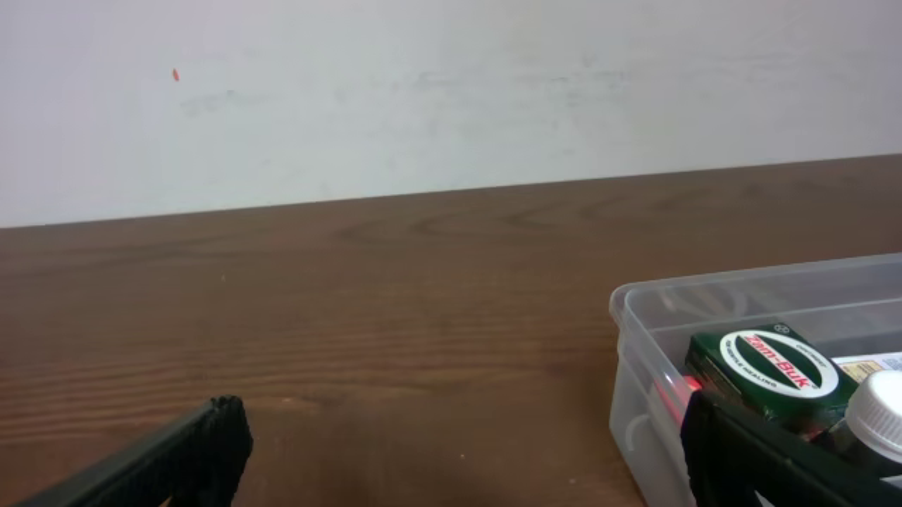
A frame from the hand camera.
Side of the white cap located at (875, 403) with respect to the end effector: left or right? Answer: right
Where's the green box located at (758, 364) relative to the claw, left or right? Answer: right
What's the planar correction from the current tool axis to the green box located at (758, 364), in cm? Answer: 16.3 centimetres to the right, 8.7 centimetres down
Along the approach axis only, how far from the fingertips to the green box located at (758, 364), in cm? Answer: 12.2 centimetres
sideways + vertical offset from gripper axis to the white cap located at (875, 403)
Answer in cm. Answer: 15.1 centimetres to the right, 4.7 centimetres down
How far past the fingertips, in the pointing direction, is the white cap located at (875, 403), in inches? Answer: 2.0 inches
